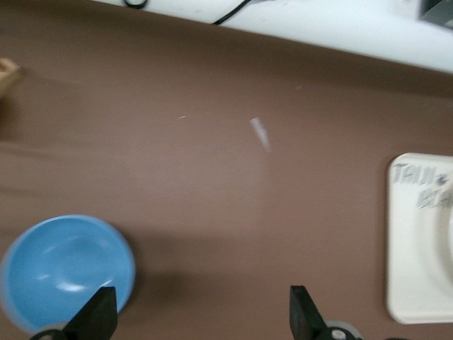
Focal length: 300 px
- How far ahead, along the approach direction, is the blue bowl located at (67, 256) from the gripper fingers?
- Still 7 in.
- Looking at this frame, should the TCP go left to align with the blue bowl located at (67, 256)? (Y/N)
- Y
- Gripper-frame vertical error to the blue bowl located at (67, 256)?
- Move the gripper 2 in down.
